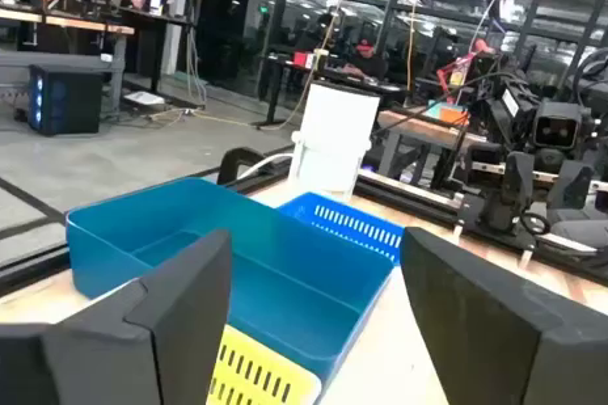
What about the yellow tray at (257, 379), within 10 inches of the jaw tips? Return a boolean.
Answer:
true
